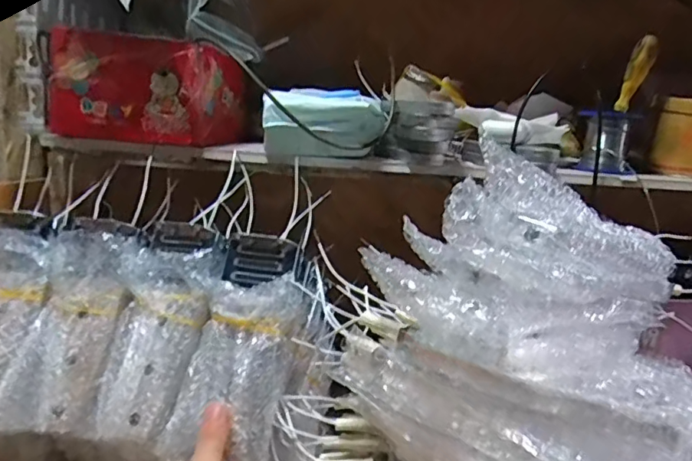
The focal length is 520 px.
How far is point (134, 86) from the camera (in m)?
0.47
